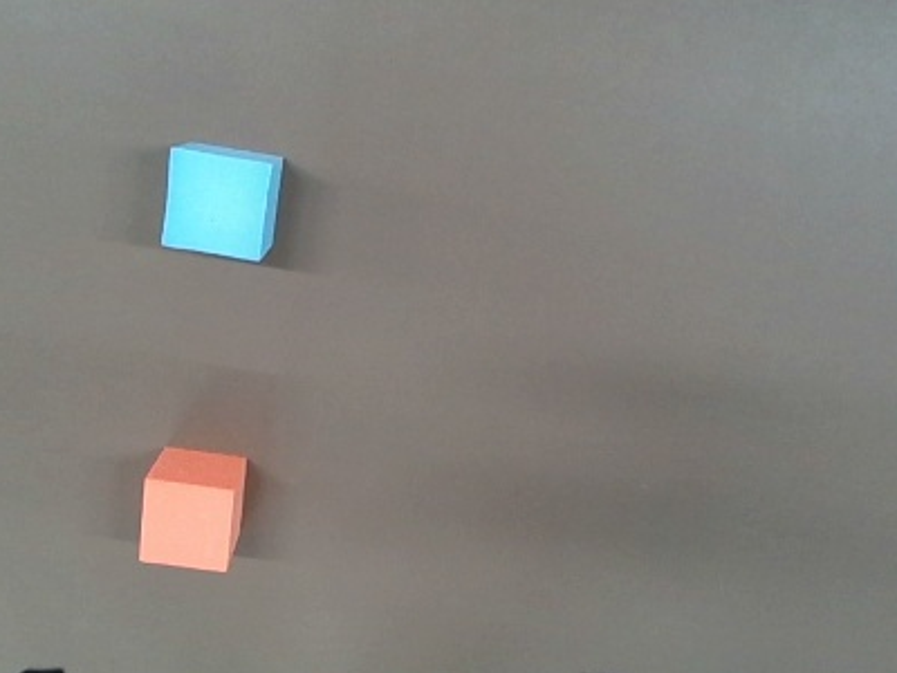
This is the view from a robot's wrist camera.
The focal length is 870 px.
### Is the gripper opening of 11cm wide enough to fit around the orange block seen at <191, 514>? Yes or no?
yes

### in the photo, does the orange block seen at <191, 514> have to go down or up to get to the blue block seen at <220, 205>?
up

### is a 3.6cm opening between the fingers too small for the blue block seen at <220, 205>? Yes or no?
yes

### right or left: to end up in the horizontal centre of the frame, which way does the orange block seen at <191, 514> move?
right

